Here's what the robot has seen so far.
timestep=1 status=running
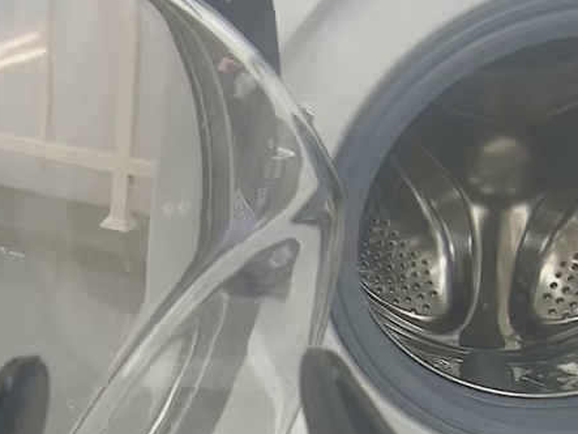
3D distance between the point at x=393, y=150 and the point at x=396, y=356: 153 millimetres.
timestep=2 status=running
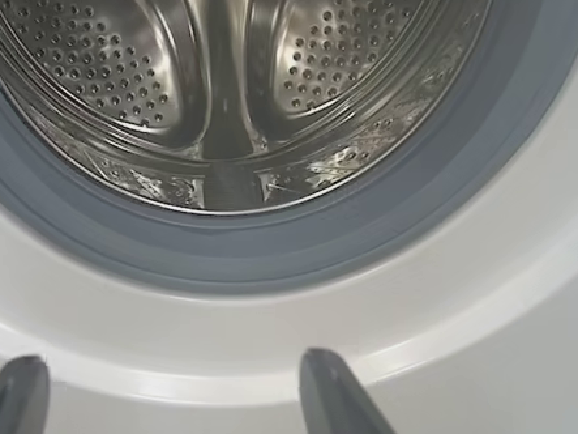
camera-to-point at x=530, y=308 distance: 400 millimetres.
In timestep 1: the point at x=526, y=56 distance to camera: 423 millimetres.
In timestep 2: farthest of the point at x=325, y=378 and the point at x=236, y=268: The point at x=236, y=268.
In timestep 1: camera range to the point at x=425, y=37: 421 millimetres.
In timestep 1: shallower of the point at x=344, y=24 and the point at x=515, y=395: The point at x=344, y=24.
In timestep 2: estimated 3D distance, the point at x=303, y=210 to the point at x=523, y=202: 120 millimetres.
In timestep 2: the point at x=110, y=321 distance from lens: 382 millimetres.
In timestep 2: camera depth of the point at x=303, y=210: 385 millimetres.
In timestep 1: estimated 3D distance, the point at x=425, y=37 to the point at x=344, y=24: 50 millimetres.
